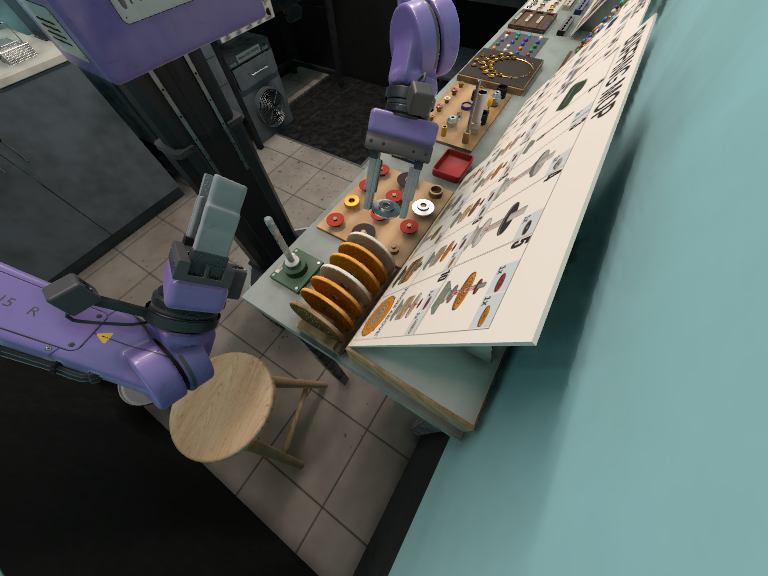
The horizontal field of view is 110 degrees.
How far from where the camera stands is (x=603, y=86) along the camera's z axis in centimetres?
26.3

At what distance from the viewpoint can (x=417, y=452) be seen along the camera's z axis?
2.982 ft

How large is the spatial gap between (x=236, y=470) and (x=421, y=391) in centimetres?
111.9

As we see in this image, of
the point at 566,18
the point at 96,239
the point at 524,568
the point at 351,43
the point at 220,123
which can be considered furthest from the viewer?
the point at 351,43

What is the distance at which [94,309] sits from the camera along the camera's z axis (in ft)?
0.89

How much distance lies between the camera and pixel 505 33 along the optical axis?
40.38 inches

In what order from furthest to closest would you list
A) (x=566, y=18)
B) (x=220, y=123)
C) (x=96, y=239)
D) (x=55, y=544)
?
(x=96, y=239), (x=566, y=18), (x=220, y=123), (x=55, y=544)

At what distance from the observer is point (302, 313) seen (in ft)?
1.37

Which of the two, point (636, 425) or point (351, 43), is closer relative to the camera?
point (636, 425)

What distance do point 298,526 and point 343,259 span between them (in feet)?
3.58

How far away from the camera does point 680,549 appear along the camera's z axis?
0.248 ft

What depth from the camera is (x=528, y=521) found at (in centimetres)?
14.7

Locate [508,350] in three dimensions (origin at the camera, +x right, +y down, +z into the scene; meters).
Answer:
(0.181, 0.091, 0.394)

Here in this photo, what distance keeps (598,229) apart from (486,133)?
1.884ft

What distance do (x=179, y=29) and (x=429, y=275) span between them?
0.61 m

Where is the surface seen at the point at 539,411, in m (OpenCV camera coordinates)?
(0.116, 0.092, 0.201)

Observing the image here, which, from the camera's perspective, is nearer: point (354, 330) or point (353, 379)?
point (354, 330)

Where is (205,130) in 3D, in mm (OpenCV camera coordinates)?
(-488, -431, 740)

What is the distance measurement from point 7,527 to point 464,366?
85.0 centimetres

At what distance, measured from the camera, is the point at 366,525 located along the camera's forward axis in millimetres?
974

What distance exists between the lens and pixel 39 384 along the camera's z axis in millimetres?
888

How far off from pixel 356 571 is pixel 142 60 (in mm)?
1374

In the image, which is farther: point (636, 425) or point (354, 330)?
point (354, 330)
